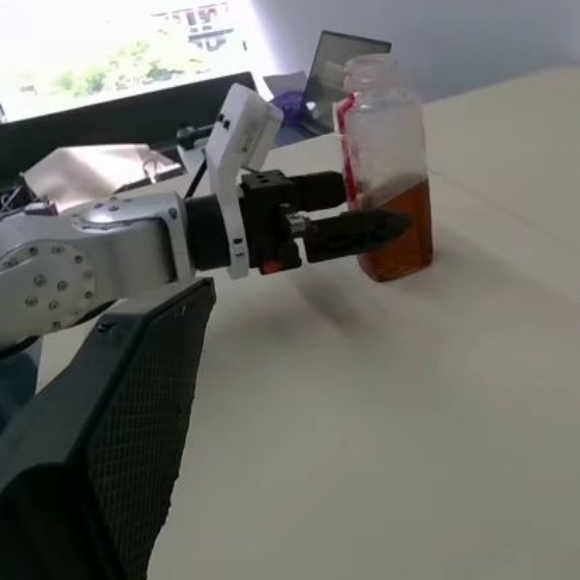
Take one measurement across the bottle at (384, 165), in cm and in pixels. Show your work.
True size ≈ 15.4 cm
Endpoints: (372, 55), (398, 277)
Size in pixels = √((398 - 372)² + (277 - 55)²) = 224 px
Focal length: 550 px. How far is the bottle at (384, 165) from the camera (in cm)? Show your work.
Distance from the camera = focal length · true size / size in pixels = 550 · 15.4 / 224 = 37.8 cm
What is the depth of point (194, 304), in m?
0.092
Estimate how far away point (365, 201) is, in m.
0.371
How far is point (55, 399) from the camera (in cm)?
6.2
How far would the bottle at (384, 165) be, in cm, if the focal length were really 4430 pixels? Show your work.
Distance from the camera = focal length · true size / size in pixels = 4430 · 15.4 / 224 = 304.6 cm
